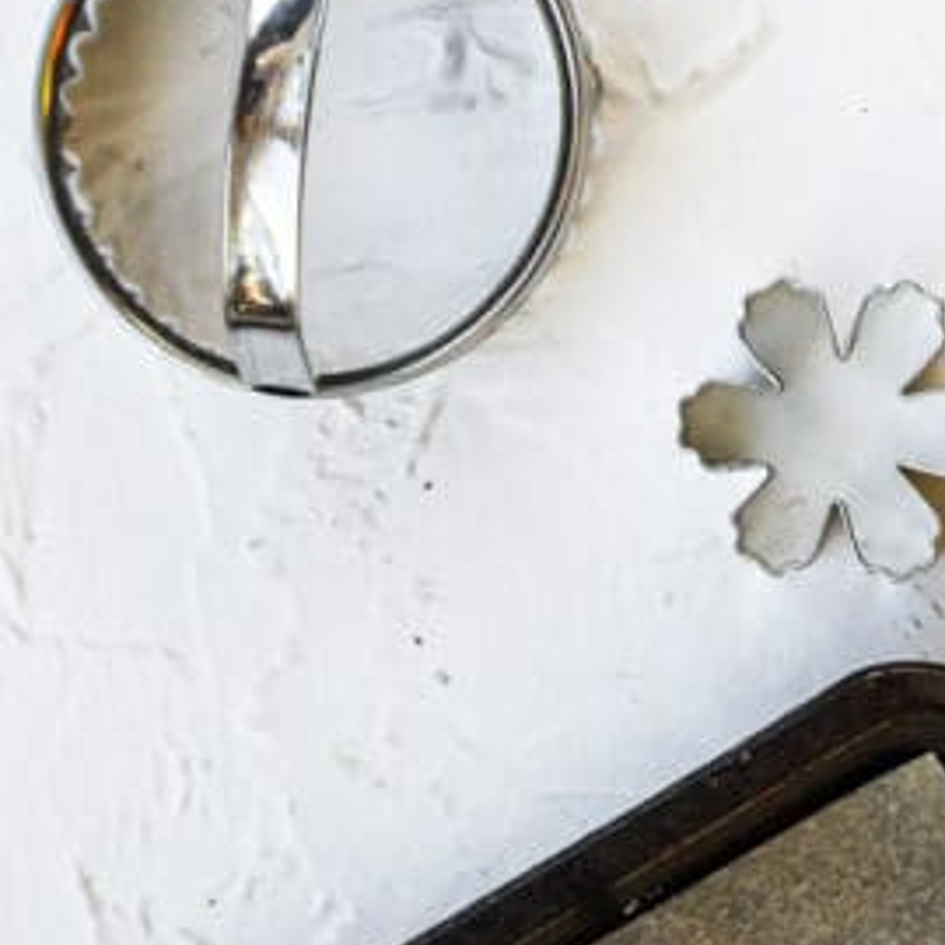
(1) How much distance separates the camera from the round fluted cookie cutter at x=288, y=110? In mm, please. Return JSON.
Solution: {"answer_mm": 451}
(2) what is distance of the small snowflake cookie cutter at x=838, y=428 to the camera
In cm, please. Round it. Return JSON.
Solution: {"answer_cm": 50}
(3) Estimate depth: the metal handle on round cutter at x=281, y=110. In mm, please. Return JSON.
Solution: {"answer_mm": 451}
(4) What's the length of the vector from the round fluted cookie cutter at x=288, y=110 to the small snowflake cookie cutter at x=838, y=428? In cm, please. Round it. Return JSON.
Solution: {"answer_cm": 9}
